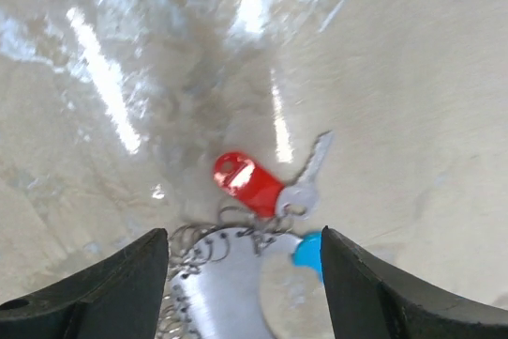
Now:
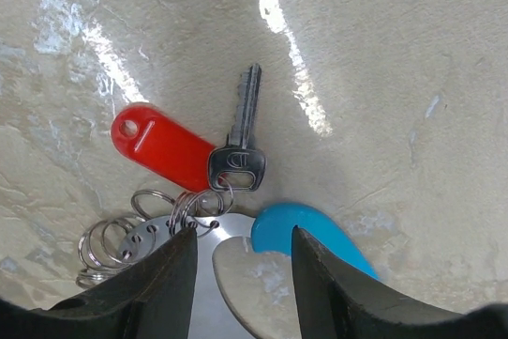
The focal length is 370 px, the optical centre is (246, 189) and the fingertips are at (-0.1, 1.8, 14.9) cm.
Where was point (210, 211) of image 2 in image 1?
[271, 230]
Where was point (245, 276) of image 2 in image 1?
[276, 283]
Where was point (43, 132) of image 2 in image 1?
[163, 150]
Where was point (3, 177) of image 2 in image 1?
[118, 177]
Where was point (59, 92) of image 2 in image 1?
[187, 124]
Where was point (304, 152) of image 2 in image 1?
[344, 198]
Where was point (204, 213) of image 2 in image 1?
[266, 231]
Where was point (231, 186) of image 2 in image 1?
[290, 214]
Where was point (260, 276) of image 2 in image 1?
[287, 285]
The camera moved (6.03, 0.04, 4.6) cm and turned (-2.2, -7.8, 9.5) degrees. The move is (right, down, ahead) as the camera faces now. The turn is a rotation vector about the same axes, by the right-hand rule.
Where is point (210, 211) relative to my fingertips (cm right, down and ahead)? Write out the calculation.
Match in image 1: (271, 230)
Lens distortion: small
Without the rotation = (271, 230) rotated by (2.2, 7.8, -9.5) degrees = (327, 207)
Shift in x = 327 - 210 = 117 px
Pixels from centre = 327 - 246 = 81 px
Depth = (focal length · move right - pixels from centre · move ahead) / shift = (370 · 6.03 - 81 · 4.6) / 117 = (2231.1 - 372.6) / 117 = 1858.5 / 117 = 15.9 cm
Right of the camera = (x - centre x) · depth / focal length = (210 - 246) · 15.9 / 370 = -1.5 cm
Down from the camera = (y - centre y) · depth / focal length = (211 - 189) · 15.9 / 370 = 0.9 cm
From the fingertips = (right, down, depth) - fingertips = (-1.5, 0.9, 15.9) - (-0.1, 1.8, 14.9) = (-1.4, -0.9, 1.0) cm
Between the fingers? maybe
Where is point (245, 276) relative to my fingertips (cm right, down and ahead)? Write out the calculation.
Match in image 1: (276, 283)
Lens distortion: small
Without the rotation = (276, 283) rotated by (2.2, 7.8, -9.5) degrees = (341, 260)
Shift in x = 341 - 245 = 96 px
Pixels from centre = 341 - 246 = 95 px
Depth = (focal length · move right - pixels from centre · move ahead) / shift = (370 · 6.03 - 95 · 4.6) / 96 = (2231.1 - 437) / 96 = 1794.1 / 96 = 18.7 cm
Right of the camera = (x - centre x) · depth / focal length = (245 - 246) · 18.7 / 370 = -0.1 cm
Down from the camera = (y - centre y) · depth / focal length = (276 - 189) · 18.7 / 370 = 4.4 cm
From the fingertips = (right, down, depth) - fingertips = (-0.1, 4.4, 18.7) - (-0.1, 1.8, 14.9) = (0.0, 2.6, 3.8) cm
Between the fingers? no
